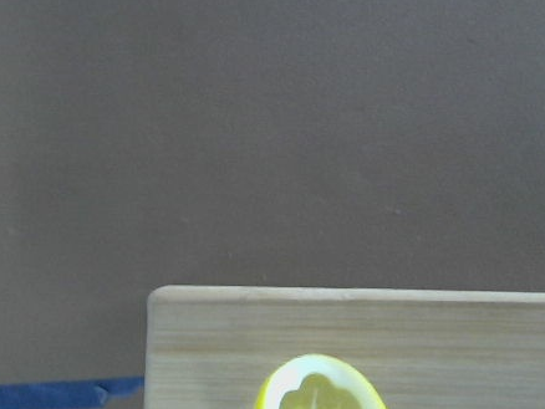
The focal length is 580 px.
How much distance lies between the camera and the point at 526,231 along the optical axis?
197 millimetres

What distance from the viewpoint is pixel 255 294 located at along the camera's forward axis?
0.620 feet

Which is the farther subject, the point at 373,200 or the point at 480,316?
the point at 373,200

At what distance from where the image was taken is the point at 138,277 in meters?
0.210

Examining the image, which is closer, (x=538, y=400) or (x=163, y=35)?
(x=538, y=400)

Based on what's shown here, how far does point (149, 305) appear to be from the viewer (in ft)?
0.630

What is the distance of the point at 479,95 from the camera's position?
20.2 centimetres

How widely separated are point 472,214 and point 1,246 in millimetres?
171

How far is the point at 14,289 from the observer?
0.215m

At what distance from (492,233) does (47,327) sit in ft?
0.530

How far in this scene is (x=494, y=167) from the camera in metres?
0.200

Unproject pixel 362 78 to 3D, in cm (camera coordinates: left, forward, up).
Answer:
(-3.3, 20.6, 4.6)

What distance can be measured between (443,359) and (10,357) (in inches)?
5.97

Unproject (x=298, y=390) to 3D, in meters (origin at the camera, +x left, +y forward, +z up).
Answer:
(-0.007, 0.159, -0.050)

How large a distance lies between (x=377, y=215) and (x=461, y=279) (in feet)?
0.116

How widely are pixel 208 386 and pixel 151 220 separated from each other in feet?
0.203

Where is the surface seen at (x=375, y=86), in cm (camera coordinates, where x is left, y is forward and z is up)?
(-3.7, 20.6, 4.3)

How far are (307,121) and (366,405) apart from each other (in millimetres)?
100

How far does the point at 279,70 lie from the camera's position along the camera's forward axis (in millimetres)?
210

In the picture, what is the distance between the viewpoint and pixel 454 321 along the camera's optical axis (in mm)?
181
